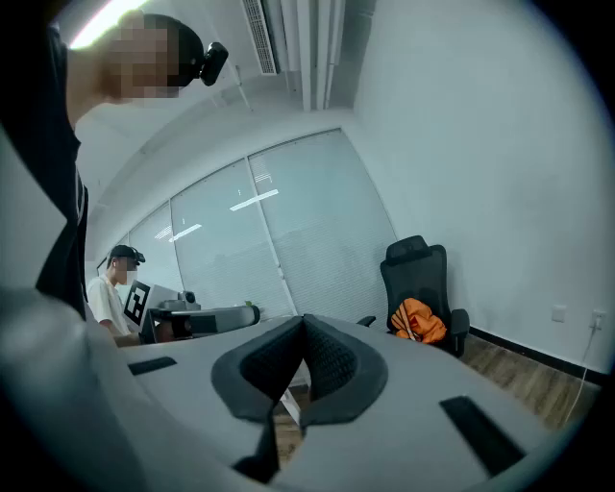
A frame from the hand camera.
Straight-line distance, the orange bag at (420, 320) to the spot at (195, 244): 2.0 m.
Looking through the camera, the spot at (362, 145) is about 1.3 m away.
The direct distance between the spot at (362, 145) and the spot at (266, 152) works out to 1.0 m.
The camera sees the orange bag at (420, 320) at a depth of 0.7 m.
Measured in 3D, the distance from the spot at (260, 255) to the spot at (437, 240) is 1.5 m.
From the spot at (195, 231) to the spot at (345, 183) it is 1.6 m.
